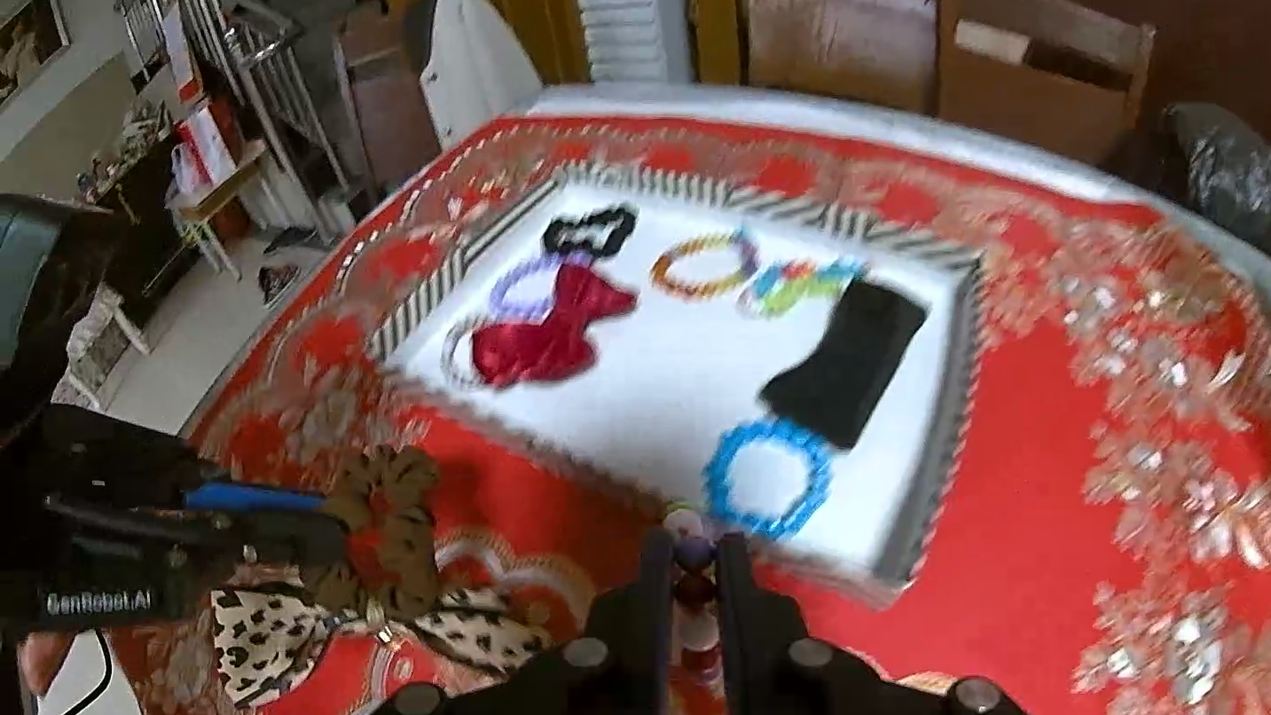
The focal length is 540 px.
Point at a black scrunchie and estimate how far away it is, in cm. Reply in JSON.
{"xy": [599, 234], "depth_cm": 39.1}
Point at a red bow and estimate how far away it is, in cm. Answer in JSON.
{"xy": [510, 350], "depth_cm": 30.1}
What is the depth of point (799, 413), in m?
0.264
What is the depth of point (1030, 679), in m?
0.185
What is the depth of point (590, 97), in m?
0.592
